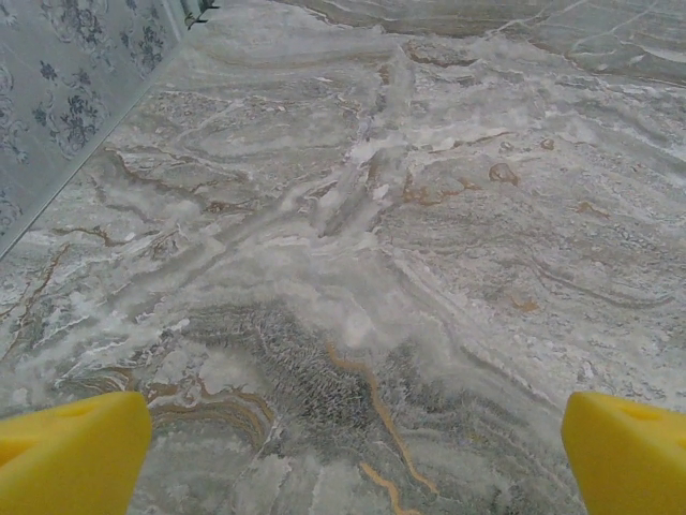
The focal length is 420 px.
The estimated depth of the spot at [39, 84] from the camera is 30 centimeters.
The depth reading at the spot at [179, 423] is 15 centimeters.
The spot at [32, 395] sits 16 centimeters from the camera.
